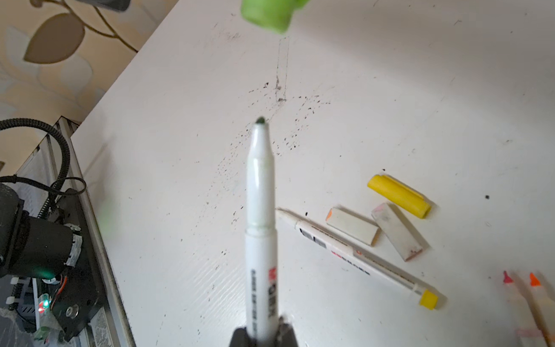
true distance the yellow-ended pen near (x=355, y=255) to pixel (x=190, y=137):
24 cm.
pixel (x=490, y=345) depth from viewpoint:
16 cm.
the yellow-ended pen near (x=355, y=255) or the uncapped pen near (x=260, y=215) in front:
The uncapped pen.
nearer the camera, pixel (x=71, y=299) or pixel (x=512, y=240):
Pixel (x=512, y=240).
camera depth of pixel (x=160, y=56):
46 cm.
